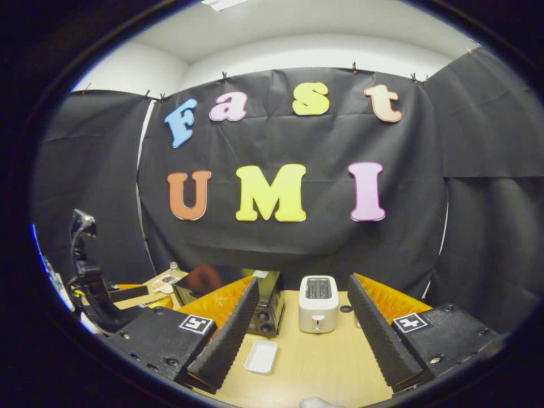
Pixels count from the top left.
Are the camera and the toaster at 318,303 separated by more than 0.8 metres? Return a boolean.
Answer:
false
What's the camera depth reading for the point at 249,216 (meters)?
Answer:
0.898
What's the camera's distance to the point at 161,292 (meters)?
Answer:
0.682
